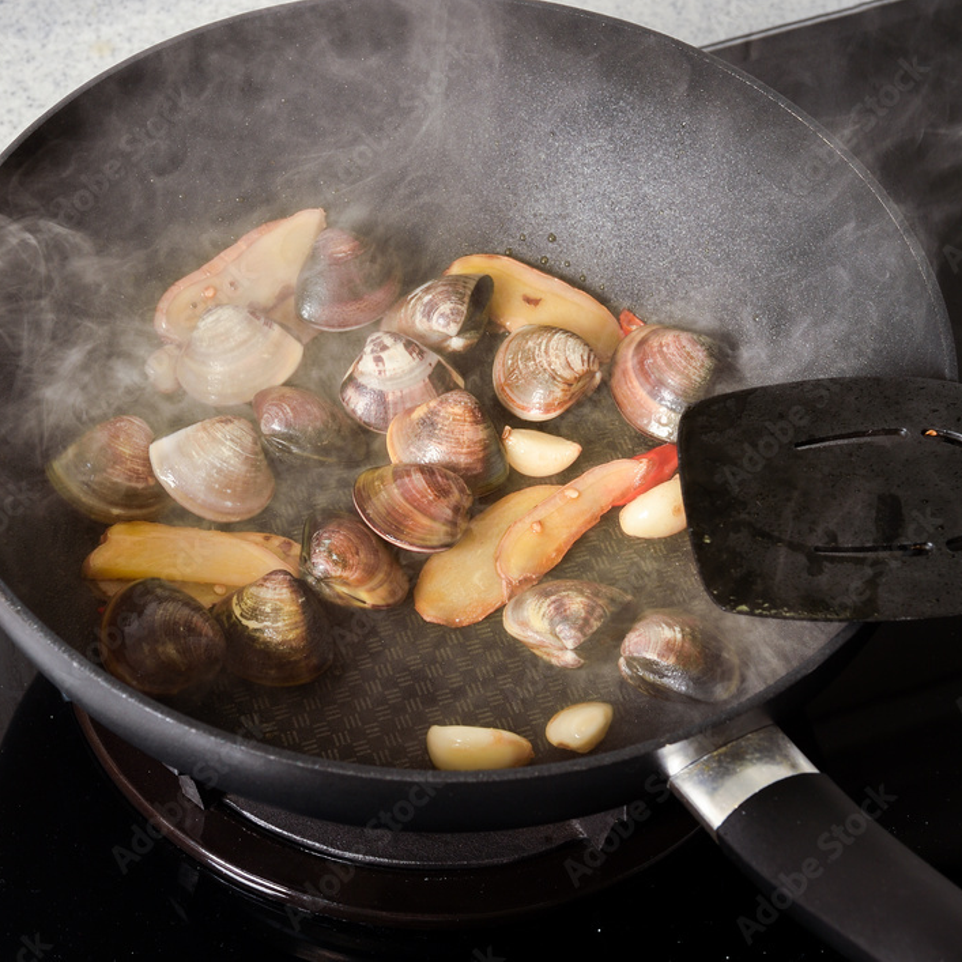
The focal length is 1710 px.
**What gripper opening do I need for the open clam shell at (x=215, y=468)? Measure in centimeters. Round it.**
Something like 4 cm.

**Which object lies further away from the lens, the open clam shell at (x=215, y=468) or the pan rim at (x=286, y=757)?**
I think the open clam shell.

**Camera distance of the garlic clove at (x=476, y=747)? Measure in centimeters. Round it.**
Roughly 51 cm from the viewpoint.

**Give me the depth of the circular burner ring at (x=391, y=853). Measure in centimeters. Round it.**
50 cm, roughly.

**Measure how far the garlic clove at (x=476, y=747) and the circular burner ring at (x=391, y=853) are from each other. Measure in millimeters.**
40 mm

